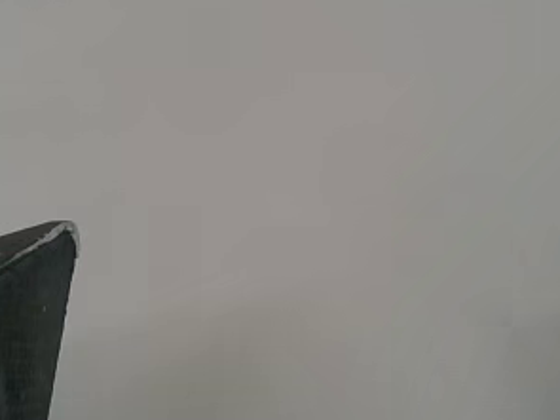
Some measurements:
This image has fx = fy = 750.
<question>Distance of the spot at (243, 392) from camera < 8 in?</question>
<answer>Yes</answer>
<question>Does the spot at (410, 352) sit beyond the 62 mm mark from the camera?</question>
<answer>Yes</answer>
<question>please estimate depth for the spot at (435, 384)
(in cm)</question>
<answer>11.8</answer>
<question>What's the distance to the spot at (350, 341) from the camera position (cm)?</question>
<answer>12.3</answer>
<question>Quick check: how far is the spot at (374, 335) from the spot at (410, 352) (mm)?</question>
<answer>6</answer>
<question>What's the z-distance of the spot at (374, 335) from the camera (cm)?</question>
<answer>12.4</answer>
